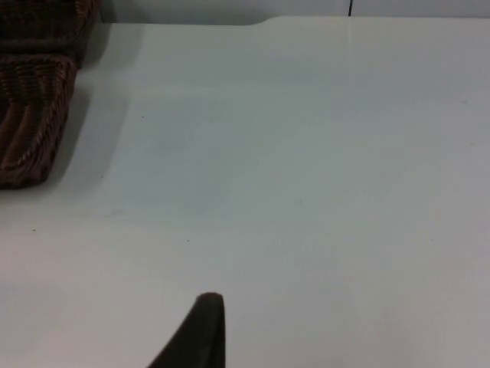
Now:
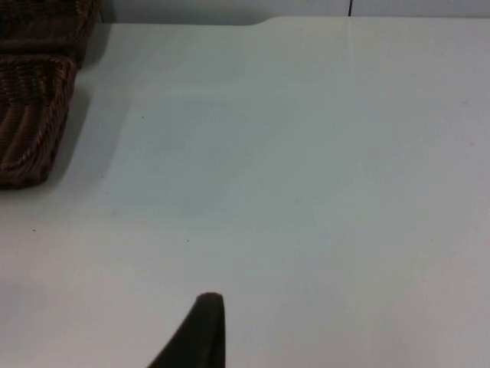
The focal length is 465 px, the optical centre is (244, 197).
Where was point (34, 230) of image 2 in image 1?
[33, 230]
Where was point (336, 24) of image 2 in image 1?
[336, 23]
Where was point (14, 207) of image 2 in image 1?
[14, 207]
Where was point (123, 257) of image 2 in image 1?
[123, 257]
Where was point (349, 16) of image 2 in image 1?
[349, 16]
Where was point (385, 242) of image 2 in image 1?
[384, 242]
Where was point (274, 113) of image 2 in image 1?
[274, 112]
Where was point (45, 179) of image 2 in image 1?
[45, 179]
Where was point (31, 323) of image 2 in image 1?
[30, 323]
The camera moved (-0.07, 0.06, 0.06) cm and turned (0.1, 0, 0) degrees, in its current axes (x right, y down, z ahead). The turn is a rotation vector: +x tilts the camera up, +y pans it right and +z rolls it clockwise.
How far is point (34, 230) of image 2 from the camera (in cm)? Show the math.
Same point in image 1: (33, 230)
Lens distortion: small
Without the rotation = (33, 230) rotated by (-0.1, 0, 0) degrees = (33, 231)
Shift in x = 33 − 34 = -1 px, too small to triangulate
Estimated depth ≈ 48.3 cm
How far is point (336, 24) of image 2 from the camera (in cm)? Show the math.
Same point in image 1: (336, 23)
Lens distortion: small
Without the rotation = (336, 23) rotated by (-0.1, 0, 0) degrees = (336, 24)
Shift in x = 336 − 336 = 0 px, too small to triangulate
Estimated depth ≈ 71.0 cm
